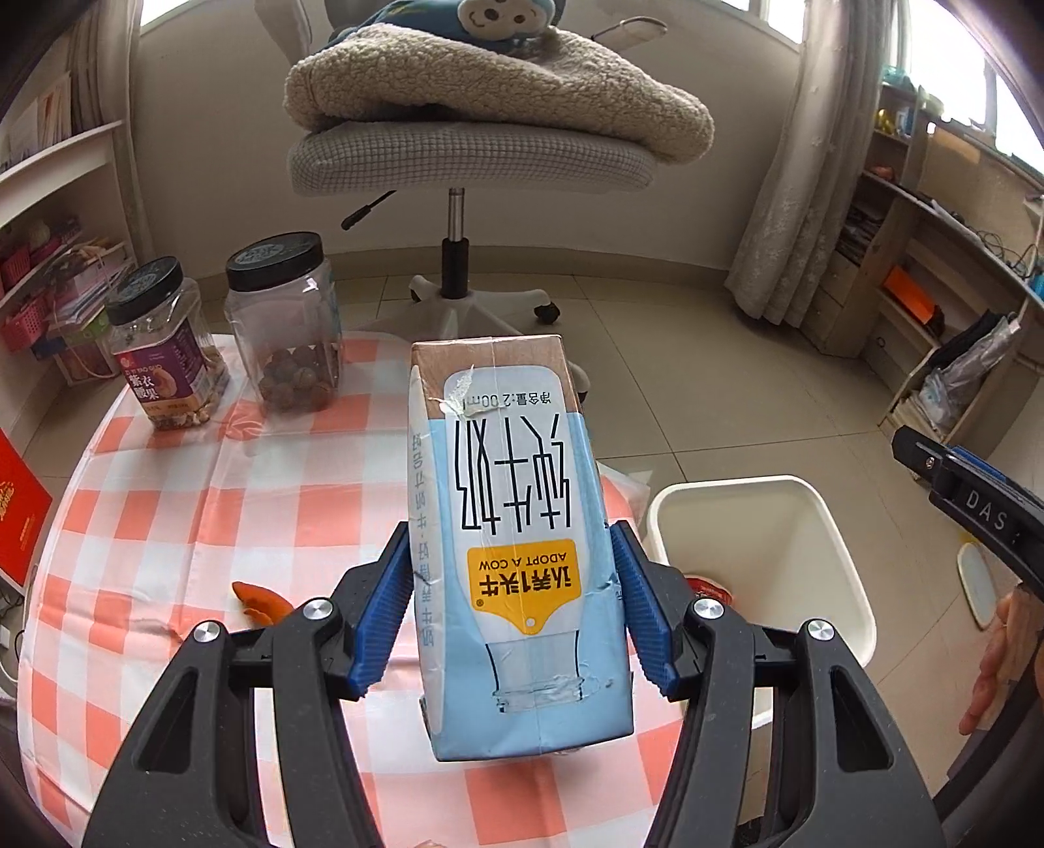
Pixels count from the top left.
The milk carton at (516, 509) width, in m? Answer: About 0.050 m
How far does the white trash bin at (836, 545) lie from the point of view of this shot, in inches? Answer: About 11.8 in
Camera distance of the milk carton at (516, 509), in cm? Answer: About 9.9 cm
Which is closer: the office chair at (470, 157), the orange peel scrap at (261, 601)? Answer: The orange peel scrap
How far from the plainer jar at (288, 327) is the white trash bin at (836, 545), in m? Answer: About 0.564 m
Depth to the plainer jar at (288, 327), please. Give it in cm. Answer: About 30.0 cm
